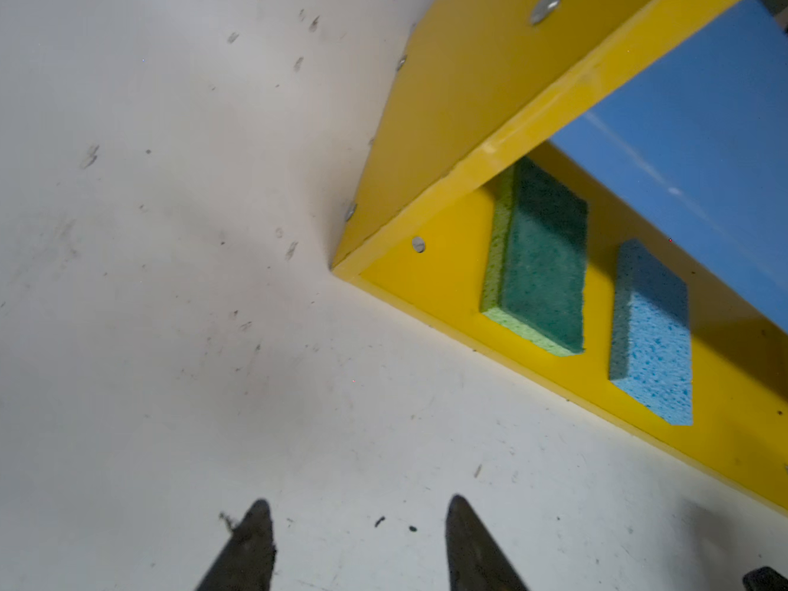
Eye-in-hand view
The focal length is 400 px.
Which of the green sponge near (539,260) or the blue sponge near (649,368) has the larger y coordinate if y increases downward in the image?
the blue sponge
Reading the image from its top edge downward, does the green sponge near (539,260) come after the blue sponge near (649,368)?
no
